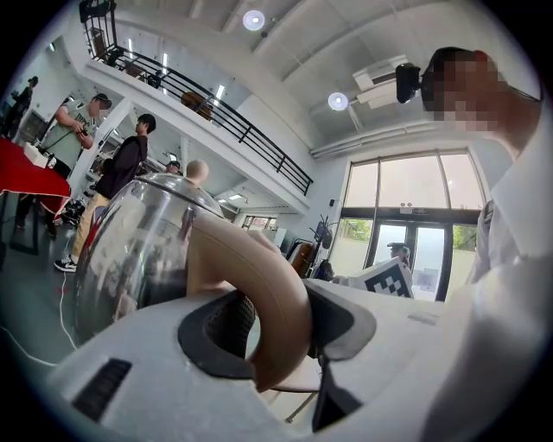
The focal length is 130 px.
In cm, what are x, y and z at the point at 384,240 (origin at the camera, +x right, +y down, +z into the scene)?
(234.0, 46.7, 234.8)

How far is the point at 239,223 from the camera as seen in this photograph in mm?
6854

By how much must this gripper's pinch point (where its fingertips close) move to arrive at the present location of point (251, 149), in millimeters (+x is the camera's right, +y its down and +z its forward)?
(-639, -1788, 2897)

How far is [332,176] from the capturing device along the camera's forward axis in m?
3.82

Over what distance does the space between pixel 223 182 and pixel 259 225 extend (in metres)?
2.50

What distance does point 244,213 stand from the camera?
6.95 meters

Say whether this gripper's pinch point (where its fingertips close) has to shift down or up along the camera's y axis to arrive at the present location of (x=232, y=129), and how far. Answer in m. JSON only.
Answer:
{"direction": "up", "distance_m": 2.237}

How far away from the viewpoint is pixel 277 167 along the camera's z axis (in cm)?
357.2

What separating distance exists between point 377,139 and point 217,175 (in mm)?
5067

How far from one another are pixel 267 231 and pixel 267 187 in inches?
67.16

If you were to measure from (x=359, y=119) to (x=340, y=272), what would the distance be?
14.367 ft

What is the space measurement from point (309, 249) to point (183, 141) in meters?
3.95

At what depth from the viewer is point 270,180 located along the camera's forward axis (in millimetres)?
3203

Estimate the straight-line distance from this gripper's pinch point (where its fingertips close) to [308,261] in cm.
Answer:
300.4

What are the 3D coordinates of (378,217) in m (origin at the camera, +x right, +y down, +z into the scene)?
(2.367, -0.024, 2.593)

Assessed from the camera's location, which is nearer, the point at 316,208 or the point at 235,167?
the point at 235,167

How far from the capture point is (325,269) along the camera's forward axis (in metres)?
2.54

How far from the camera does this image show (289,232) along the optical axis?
378.0cm

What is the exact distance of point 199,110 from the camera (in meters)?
2.16

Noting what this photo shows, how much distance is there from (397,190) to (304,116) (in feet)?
12.43

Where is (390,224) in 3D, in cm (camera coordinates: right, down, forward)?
(250.6, 13.1, 236.8)

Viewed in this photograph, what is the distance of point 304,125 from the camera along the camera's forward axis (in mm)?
3949

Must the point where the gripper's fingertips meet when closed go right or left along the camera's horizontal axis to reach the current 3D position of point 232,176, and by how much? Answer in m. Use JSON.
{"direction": "left", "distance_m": 1.388}

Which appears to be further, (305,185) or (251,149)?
(305,185)
